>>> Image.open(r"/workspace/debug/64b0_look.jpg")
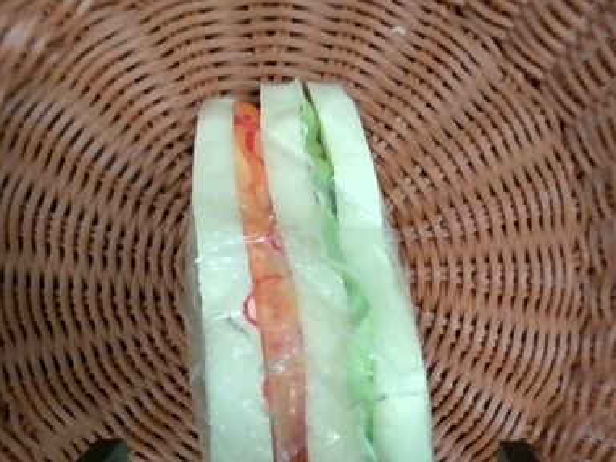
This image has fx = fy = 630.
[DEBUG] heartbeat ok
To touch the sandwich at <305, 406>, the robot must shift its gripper 0.0 in to the left, 1.0 in up and 1.2 in back.
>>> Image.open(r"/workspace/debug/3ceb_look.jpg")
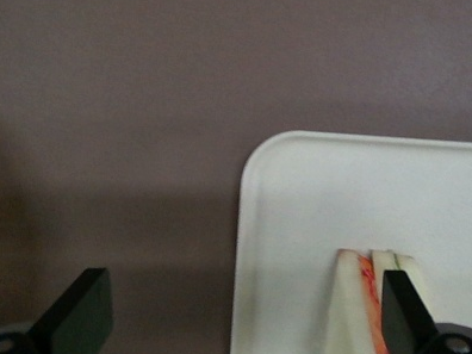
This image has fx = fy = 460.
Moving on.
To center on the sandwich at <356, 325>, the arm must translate right.
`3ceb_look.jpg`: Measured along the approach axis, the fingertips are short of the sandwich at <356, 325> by 2.2 in.
